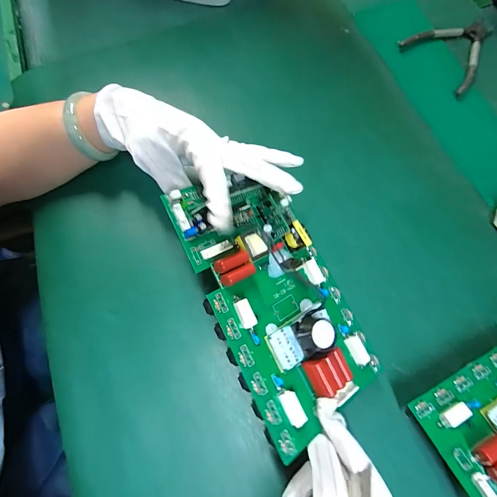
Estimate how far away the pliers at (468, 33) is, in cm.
41.8
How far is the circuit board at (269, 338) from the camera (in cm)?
26.0
